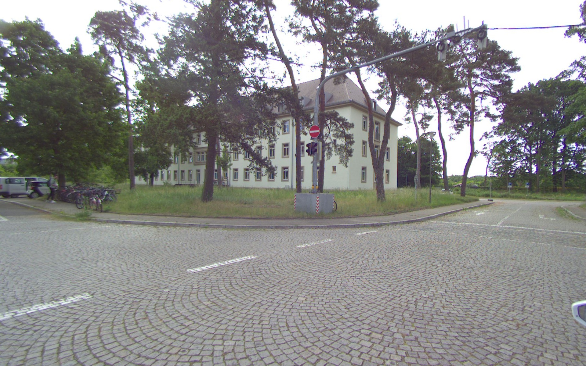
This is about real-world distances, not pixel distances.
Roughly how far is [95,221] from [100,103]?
19.0 metres

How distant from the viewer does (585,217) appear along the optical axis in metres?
16.2

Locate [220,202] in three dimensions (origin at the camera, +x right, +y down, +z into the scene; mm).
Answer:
(-4127, 930, 16659)

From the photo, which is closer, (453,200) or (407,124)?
(453,200)

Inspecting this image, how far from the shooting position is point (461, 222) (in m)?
12.3

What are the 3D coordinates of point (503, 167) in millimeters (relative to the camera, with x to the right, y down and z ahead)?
(53086, -4298, 76650)

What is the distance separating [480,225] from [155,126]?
43.0 feet

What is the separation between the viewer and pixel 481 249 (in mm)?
7053

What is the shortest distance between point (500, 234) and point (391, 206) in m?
8.32

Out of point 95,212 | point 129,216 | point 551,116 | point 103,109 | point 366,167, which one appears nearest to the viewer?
point 129,216

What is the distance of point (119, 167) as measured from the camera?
46.0 metres

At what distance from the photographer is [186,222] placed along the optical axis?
11.2 m

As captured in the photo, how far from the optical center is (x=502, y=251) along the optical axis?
6876 millimetres

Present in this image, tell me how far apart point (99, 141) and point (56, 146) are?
2801 mm

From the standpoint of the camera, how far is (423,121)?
102 ft

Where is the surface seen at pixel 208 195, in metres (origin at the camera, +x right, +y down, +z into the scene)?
(-5.46, 0.60, 18.95)

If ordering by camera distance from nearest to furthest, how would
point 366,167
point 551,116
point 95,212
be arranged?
point 95,212, point 366,167, point 551,116

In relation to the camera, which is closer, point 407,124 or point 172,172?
point 407,124

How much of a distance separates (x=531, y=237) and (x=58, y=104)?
97.2 ft

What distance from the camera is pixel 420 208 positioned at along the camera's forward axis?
61.1ft

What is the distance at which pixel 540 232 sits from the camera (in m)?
9.93

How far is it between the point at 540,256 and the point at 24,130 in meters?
28.3

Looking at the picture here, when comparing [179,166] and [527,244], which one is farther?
[179,166]
